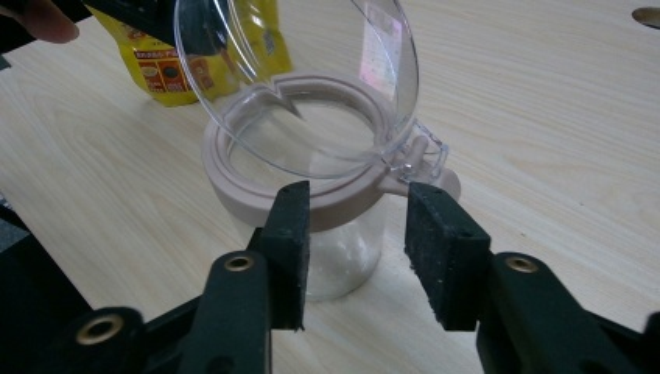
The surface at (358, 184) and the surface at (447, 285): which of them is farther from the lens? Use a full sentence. As for the surface at (358, 184) and the surface at (447, 285), the farther away is the surface at (358, 184).
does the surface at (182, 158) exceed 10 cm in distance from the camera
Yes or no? yes
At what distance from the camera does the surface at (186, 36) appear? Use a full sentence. In this image, the depth of the surface at (186, 36) is roughly 10.1 cm.
